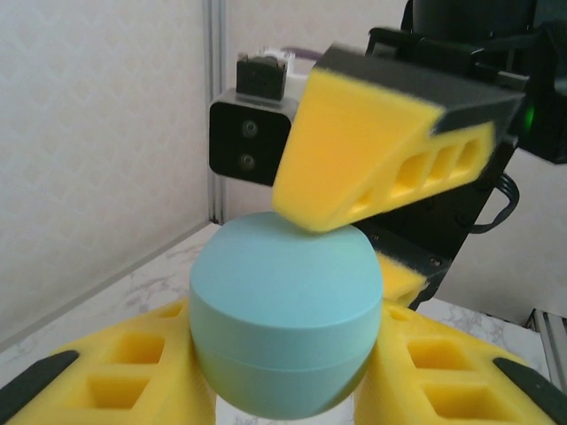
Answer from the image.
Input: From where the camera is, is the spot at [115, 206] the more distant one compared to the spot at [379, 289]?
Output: yes
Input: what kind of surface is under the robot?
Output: white marble-patterned surface
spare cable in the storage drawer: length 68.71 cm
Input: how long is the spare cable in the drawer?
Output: 68.71 cm
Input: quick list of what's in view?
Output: light blue rounded object, yellow gripper fingers, black robot hardware, pale wall panels
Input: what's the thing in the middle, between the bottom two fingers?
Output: a smooth, rounded light blue object
